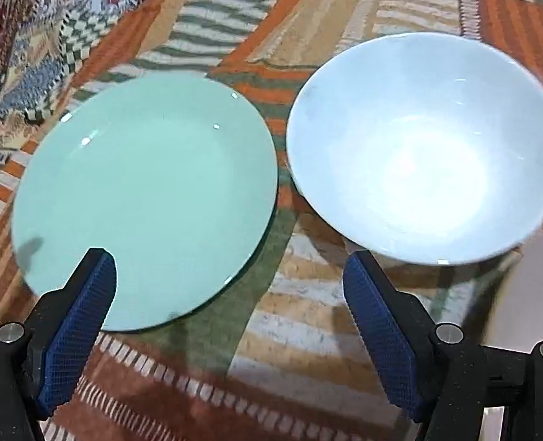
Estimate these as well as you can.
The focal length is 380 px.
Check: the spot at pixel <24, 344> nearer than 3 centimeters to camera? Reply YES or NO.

NO

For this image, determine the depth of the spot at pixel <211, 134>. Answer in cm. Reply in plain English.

The camera is separated from the spot at pixel <211, 134> by 24.5 centimeters.

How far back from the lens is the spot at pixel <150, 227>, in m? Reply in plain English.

The camera sees the spot at pixel <150, 227> at a depth of 0.225 meters.

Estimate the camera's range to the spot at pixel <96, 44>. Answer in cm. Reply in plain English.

The z-distance from the camera to the spot at pixel <96, 44> is 40.2 centimeters.

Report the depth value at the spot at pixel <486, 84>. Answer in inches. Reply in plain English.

The range from the camera to the spot at pixel <486, 84> is 7.3 inches.

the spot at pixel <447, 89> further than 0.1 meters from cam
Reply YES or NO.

YES

